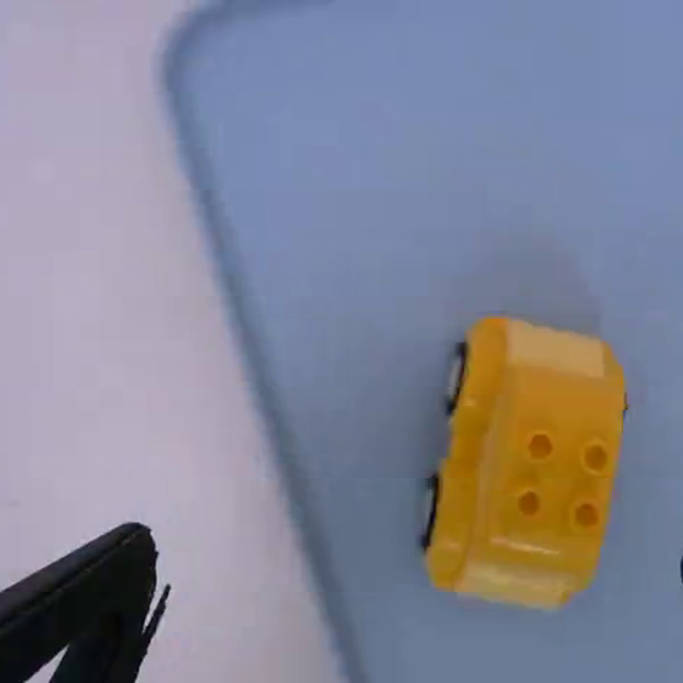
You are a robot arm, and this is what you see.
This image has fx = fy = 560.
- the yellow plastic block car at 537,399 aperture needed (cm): 5.1
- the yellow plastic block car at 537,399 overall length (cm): 9.0
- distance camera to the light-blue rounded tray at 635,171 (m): 0.228
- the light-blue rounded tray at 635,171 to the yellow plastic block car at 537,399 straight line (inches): 4.7
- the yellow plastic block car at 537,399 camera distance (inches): 6.7
